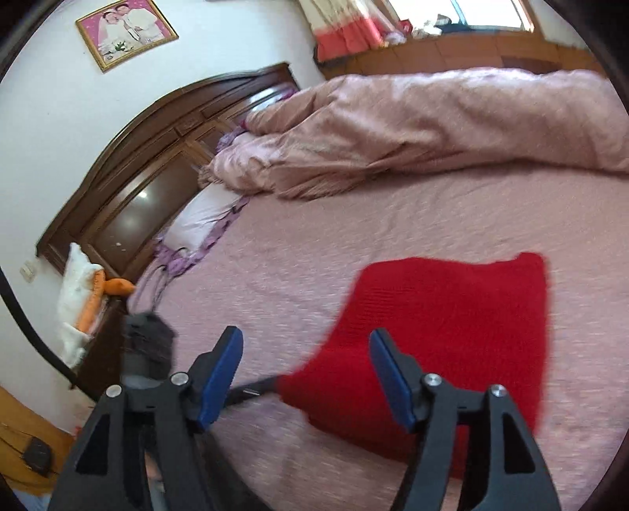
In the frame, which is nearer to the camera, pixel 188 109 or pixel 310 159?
pixel 310 159

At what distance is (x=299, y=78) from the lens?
1668mm

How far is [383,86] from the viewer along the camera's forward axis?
0.421m

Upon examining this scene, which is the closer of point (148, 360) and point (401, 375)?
point (401, 375)

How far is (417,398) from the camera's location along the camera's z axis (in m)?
0.067

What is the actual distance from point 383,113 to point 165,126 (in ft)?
3.959

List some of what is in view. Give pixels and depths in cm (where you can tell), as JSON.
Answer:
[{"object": "flat red rectangle", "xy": [451, 334]}, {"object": "rumpled pink duvet", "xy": [432, 130], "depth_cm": 35.2}, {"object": "pillow", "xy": [205, 219], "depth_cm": 81.2}, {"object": "dark wooden headboard", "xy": [157, 165], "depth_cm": 98.7}]

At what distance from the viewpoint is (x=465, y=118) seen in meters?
0.305

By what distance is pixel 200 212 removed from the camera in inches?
33.74

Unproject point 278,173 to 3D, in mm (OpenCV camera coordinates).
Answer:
(-71, -262, 627)

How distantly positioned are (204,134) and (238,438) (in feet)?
4.632

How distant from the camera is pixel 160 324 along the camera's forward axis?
0.705 ft

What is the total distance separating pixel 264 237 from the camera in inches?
22.94

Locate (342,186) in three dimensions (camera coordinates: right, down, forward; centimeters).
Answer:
(9.2, -19.6, 54.6)

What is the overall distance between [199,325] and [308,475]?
370 millimetres

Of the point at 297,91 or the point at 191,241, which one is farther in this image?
the point at 297,91

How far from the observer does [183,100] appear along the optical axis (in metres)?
1.032

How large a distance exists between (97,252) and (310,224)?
1.011 m
